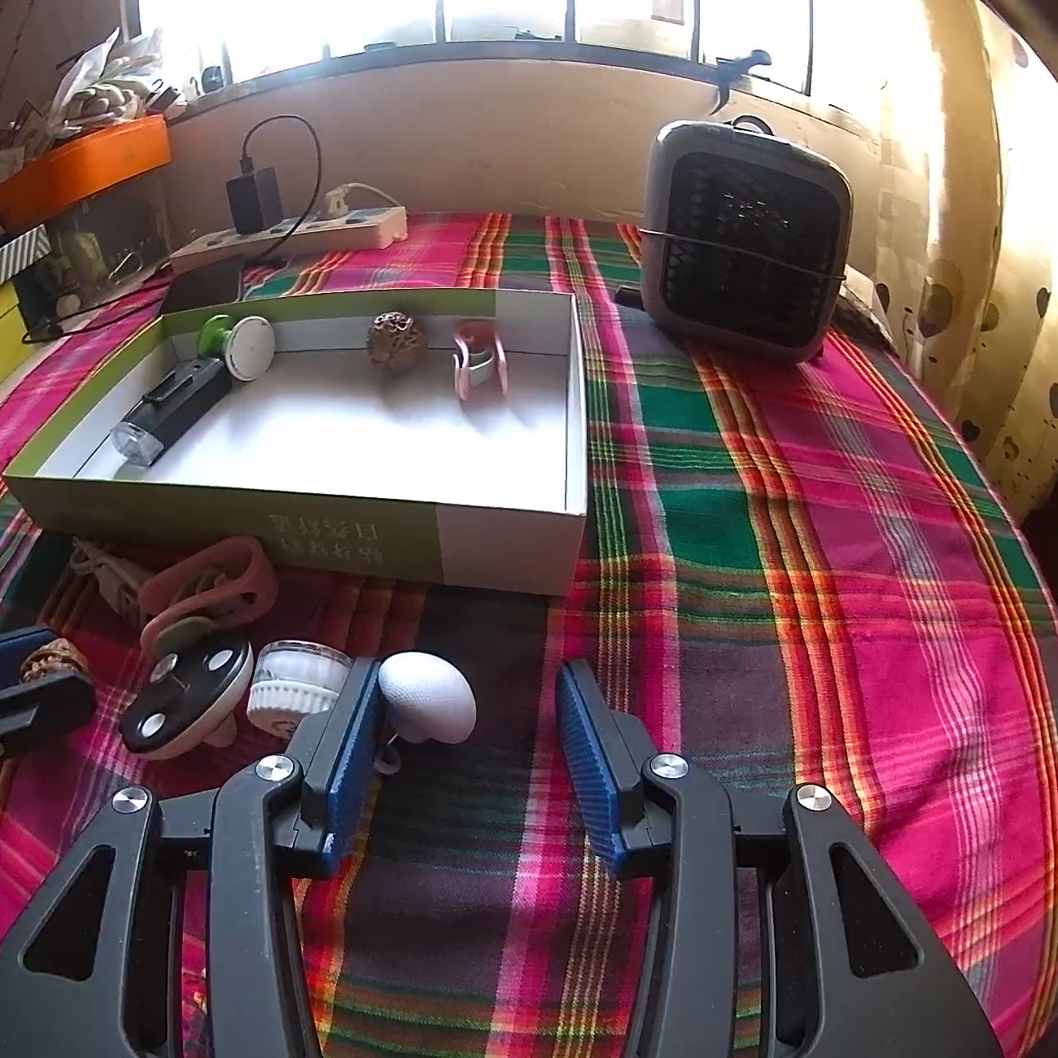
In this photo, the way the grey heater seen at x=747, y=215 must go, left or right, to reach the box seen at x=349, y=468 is left.
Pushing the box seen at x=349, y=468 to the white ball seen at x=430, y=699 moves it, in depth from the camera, closer
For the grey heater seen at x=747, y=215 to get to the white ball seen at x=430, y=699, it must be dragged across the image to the left.
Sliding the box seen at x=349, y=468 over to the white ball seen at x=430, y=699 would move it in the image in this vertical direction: down.
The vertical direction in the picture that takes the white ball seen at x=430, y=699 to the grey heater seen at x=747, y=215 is up.
